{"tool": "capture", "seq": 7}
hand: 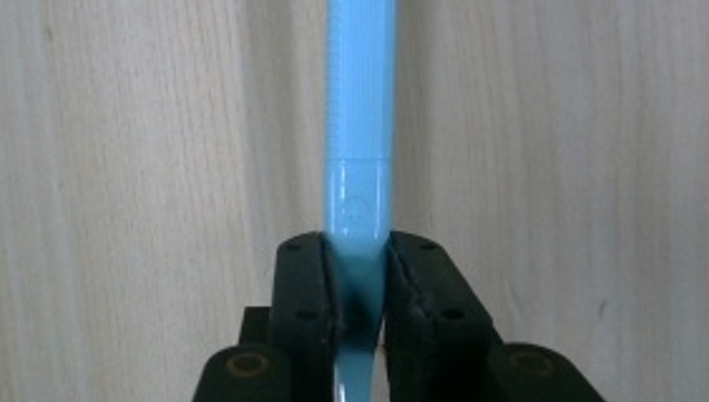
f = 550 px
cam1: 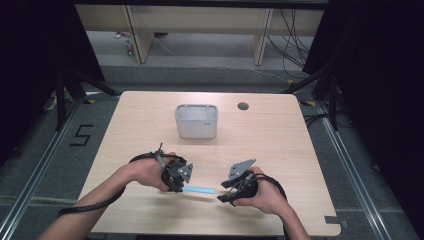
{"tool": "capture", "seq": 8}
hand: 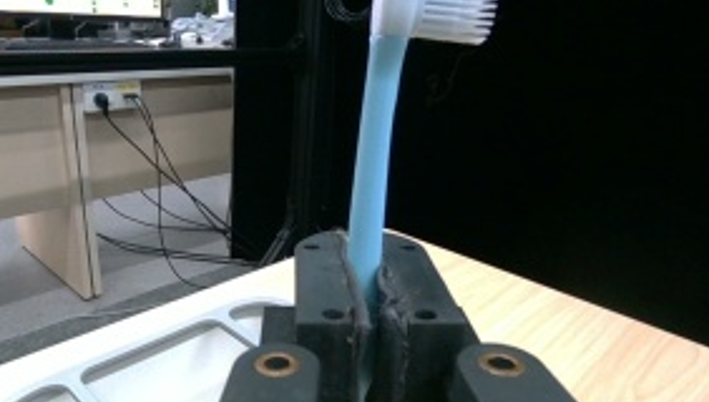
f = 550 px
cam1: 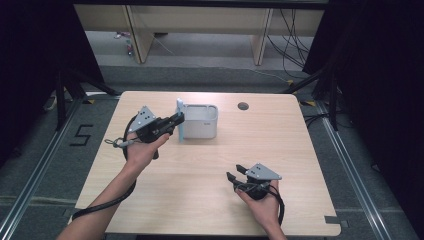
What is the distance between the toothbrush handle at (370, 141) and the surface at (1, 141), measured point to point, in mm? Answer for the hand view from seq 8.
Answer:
1581 millimetres
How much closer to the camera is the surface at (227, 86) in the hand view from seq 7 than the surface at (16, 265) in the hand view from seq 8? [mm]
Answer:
1761 millimetres
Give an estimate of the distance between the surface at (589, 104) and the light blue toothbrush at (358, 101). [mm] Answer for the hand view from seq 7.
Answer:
81 millimetres
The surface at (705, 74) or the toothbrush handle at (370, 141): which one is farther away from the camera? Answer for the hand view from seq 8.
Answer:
the surface at (705, 74)
